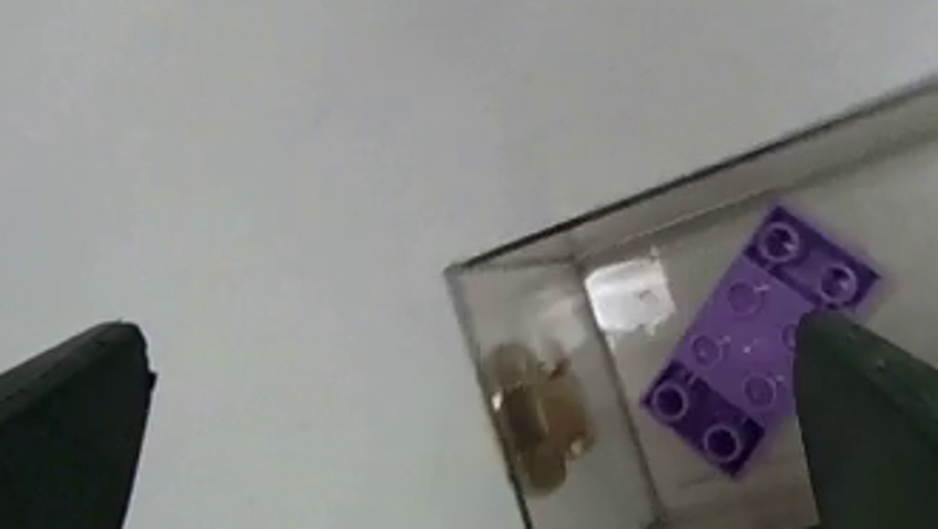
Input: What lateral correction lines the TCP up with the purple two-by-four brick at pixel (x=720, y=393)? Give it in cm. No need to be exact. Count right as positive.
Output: 6
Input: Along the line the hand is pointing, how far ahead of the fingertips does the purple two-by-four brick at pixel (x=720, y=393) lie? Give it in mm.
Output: 59
